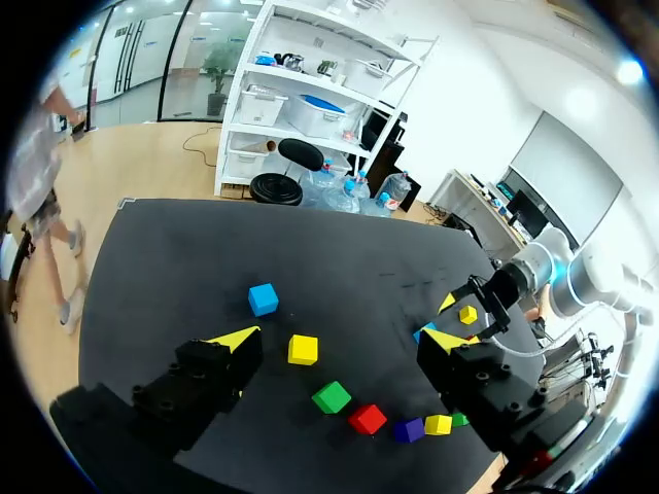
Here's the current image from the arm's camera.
Query: In terms of distance from the camera, does the point at 432,212 exceed the point at 322,82? (yes/no)
Result: yes
Query: Could you estimate how far the point at 365,394 is from the camera? In centimeters, please. Digits only.
Result: 24.8
Query: What is the distance between the camera and the point at 403,193? In centimeters, please. Digits only.
Result: 215.0
Query: I want to know how far the point at 503,316 is from the camera. In centimeters, please. Digits only.
Result: 29.8
Query: Depth comparison between the point at 379,304 and the point at 428,296: which is farther?
Result: point at 428,296
Query: Measure the point at 428,296 to the point at 379,304, straight line. In centimeters, please. Digits only.
Result: 14.3
